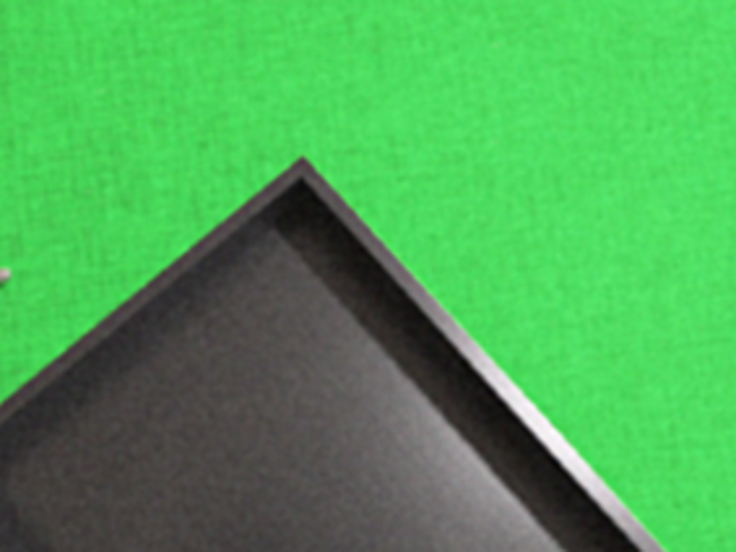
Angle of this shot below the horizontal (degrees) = 75
